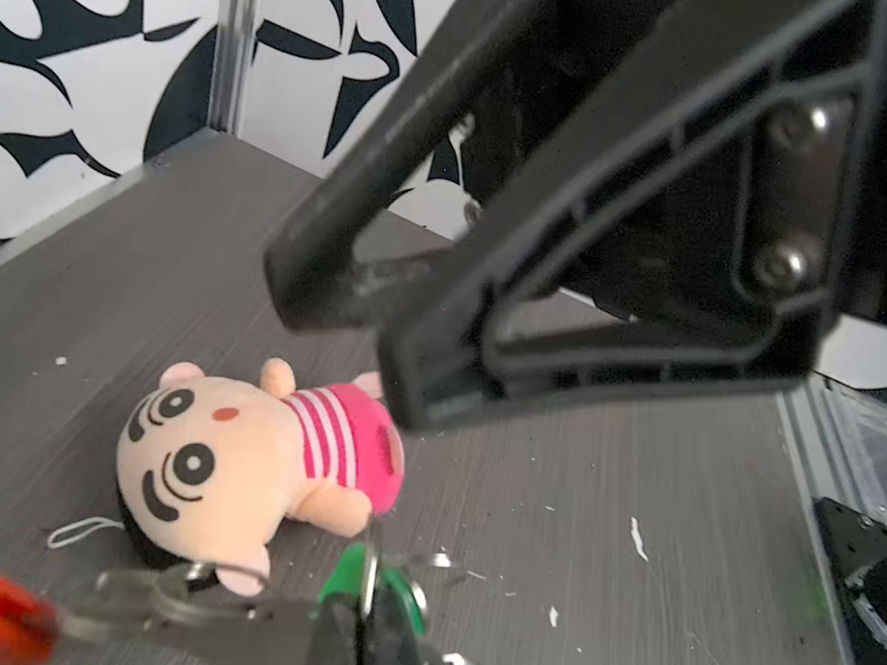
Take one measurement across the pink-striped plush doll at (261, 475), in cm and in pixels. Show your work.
True span ≈ 17.4 cm
Edges: (118, 483), (403, 469)
Span in pixels = √((403 − 118)² + (483 − 469)²) = 285 px
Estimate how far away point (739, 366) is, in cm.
10.4
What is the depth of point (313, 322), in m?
0.105
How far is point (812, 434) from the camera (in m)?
0.639
